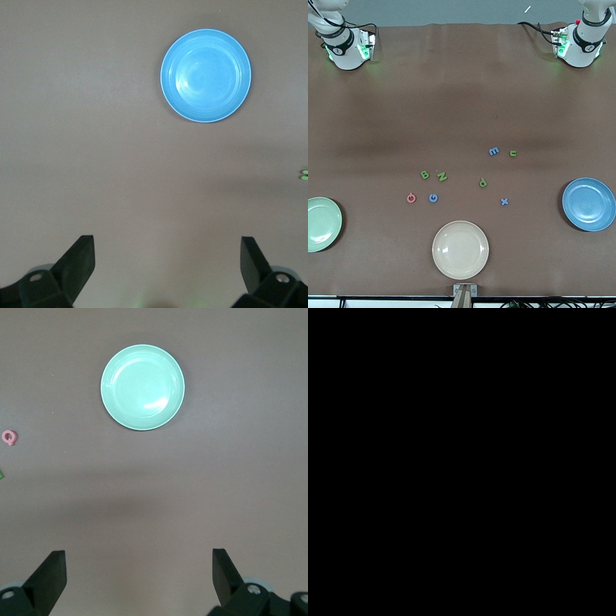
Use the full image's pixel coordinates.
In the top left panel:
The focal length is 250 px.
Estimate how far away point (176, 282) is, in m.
0.666
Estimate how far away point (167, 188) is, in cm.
62.0
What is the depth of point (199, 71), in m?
0.563
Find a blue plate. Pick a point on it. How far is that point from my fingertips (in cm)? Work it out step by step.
Where the fingertips would meet: pixel (167, 250), depth ≈ 16.4 cm
Blue plate: pixel (206, 76), depth ≈ 56.5 cm
Forward = object depth − fingertip depth = 56.5 − 16.4 = 40.1 cm
Right of the fingertips ≈ 6.3 cm
Down from the fingertips ≈ -24.6 cm
Total distance = √(forward² + right² + down²) = √(40.1² + 6.3² + (-24.6)²) = 47.5 cm
